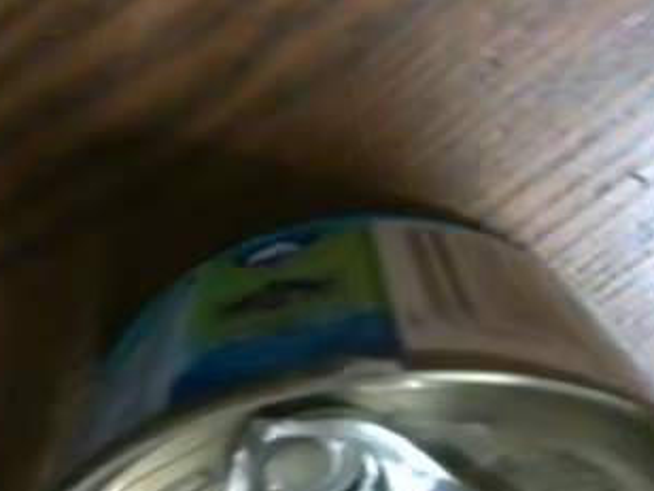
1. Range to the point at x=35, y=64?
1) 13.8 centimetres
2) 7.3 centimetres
2
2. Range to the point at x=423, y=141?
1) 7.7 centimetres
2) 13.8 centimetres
1
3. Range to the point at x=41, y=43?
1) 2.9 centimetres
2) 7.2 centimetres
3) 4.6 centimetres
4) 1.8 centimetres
2
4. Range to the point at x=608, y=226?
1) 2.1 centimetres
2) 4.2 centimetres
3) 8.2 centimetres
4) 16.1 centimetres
3
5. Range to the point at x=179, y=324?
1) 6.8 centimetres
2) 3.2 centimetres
1
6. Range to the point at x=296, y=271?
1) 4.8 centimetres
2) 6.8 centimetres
2
